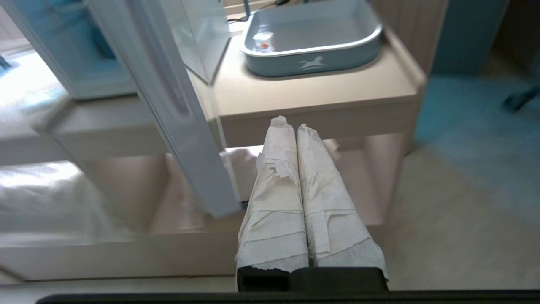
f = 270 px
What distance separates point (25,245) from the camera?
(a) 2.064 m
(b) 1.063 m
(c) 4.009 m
b
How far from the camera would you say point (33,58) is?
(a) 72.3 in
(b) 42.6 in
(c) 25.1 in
b
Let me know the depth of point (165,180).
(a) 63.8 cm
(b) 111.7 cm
b
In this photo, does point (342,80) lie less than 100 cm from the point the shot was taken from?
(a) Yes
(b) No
a
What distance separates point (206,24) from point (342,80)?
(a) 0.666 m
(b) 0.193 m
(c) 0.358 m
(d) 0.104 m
c
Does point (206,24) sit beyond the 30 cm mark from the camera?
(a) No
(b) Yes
b
